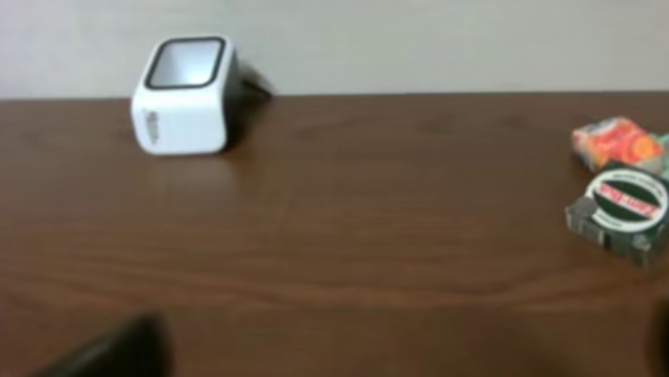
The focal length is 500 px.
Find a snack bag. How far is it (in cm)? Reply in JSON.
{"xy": [612, 139], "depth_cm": 43.5}
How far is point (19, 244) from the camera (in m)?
0.392
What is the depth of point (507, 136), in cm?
51.6
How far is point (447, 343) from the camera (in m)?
0.297
